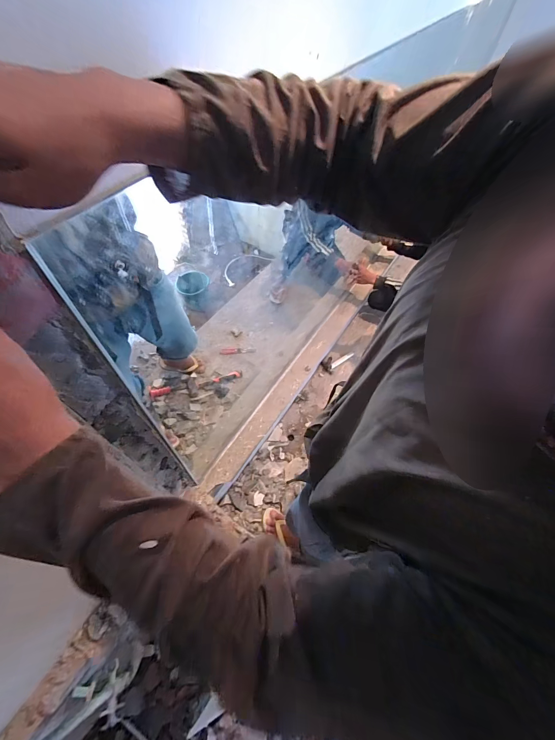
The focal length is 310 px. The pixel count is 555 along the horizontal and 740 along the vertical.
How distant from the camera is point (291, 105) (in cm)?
25.6

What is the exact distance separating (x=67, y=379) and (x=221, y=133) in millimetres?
336

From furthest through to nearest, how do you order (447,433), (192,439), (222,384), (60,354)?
(222,384) → (192,439) → (60,354) → (447,433)

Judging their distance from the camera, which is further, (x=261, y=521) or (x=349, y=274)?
(x=349, y=274)

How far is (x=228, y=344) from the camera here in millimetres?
1744

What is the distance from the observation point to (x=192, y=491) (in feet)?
3.419

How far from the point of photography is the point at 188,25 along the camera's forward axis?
805 mm

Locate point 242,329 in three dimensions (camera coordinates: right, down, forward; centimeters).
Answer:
(-20.5, -23.8, 182.0)

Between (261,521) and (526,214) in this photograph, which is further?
(261,521)

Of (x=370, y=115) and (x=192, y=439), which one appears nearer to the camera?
(x=370, y=115)

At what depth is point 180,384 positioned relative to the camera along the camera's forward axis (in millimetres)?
1579

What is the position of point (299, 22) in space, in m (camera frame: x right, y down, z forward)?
(0.063, -0.985, 0.878)

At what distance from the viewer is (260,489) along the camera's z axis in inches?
51.35

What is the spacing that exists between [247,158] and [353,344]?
1594mm

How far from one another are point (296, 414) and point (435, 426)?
4.403ft

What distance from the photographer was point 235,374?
1650 mm

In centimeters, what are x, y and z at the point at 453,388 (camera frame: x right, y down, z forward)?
(12.0, 1.2, 21.1)

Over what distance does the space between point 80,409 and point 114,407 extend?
0.182 ft

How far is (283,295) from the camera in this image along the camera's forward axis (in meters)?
1.964

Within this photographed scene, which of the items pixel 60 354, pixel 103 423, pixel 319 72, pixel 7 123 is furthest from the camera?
pixel 319 72

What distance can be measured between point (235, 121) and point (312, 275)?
180.8 cm

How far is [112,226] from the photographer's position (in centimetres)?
32.2
